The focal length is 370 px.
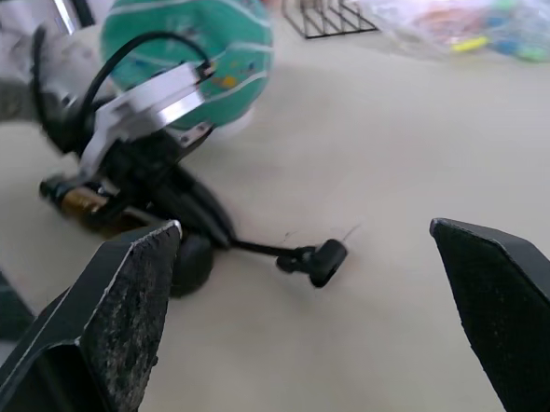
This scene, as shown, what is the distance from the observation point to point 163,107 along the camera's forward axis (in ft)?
0.712

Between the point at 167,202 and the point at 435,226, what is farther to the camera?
the point at 167,202

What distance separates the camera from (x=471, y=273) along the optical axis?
85mm

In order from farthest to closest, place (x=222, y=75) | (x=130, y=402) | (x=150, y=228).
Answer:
(x=222, y=75) > (x=150, y=228) > (x=130, y=402)

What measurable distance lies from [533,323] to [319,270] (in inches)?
6.58

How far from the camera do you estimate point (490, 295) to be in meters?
0.076

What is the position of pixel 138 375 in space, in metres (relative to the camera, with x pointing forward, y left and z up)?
(0.071, 0.027, -0.034)

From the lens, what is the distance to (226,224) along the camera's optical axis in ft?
0.890

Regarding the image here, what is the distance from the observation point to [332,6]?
701mm

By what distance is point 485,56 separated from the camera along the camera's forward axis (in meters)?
0.482

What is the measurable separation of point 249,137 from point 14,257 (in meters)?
0.243

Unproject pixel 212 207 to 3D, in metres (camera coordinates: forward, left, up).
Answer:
(0.270, 0.046, -0.001)

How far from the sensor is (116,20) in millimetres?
361

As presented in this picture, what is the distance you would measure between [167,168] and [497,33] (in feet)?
1.565

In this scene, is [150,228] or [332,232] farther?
[332,232]

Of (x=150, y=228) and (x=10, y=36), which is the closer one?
(x=150, y=228)

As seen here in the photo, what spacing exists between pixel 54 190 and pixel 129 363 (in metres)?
0.287

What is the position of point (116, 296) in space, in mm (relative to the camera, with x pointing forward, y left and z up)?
(65, 29, -17)

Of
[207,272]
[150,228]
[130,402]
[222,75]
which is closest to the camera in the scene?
[130,402]

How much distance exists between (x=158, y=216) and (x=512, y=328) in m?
0.245

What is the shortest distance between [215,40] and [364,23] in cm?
39.6

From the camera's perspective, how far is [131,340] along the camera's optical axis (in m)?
0.069

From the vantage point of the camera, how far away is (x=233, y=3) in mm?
315
